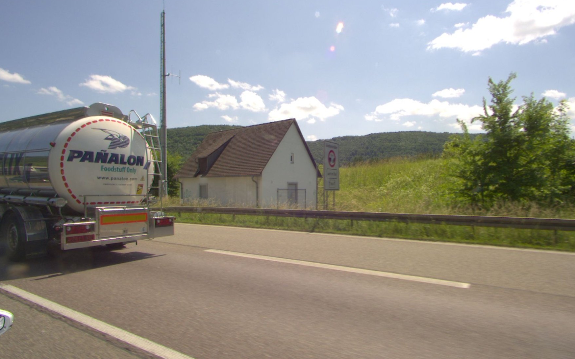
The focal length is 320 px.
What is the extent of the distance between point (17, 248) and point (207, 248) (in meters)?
4.01

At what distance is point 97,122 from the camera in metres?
6.84

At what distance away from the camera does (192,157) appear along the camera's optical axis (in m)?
29.7

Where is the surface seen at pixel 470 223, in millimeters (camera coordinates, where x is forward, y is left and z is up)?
(9659, -5611, -1289)

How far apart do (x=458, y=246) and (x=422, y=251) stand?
165cm

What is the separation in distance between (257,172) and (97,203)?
15.6 meters

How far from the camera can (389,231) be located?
10.8 m

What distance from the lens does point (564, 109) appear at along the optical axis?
13705mm

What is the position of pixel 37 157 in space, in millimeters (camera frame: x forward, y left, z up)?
(6916, 5189, 425)

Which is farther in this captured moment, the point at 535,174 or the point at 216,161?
the point at 216,161

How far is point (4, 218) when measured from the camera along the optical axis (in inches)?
297

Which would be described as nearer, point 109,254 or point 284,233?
point 109,254

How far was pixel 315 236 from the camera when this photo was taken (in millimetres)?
10975

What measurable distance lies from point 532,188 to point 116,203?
17.5m

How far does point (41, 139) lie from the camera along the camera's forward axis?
7.12 m

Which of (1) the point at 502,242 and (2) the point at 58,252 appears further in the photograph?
(1) the point at 502,242

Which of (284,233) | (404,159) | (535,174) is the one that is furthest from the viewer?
(404,159)

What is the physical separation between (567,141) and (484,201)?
162 inches

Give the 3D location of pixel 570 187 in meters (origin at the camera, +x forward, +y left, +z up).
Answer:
(11.80, -10.69, -0.30)

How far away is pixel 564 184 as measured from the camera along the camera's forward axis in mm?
14288

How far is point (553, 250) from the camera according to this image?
8046mm

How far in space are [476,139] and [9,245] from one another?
1579 centimetres

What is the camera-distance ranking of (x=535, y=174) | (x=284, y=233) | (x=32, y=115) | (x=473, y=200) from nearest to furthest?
(x=32, y=115) < (x=284, y=233) < (x=535, y=174) < (x=473, y=200)
